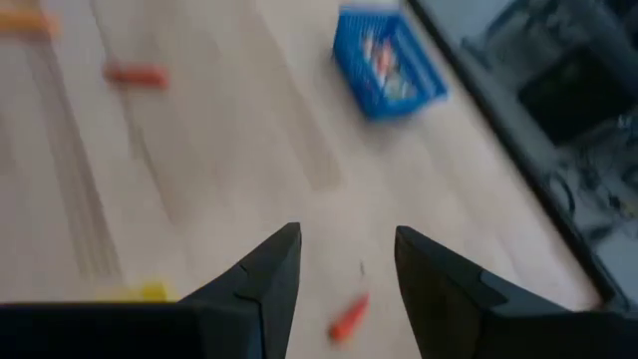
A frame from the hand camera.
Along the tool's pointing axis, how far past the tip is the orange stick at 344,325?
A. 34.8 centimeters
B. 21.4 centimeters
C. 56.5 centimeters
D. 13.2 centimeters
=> D
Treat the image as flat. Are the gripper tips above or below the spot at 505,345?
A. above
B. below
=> A
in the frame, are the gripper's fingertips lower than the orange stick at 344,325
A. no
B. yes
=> A
